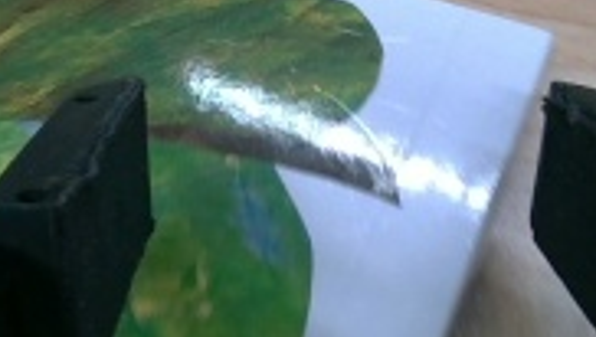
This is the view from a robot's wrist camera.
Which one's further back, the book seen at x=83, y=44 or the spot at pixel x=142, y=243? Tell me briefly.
The book seen at x=83, y=44 is further away.
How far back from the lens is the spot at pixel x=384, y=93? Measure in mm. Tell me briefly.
Somewhere near 99 mm.
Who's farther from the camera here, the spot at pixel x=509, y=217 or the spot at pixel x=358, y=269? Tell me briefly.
That's the spot at pixel x=509, y=217.
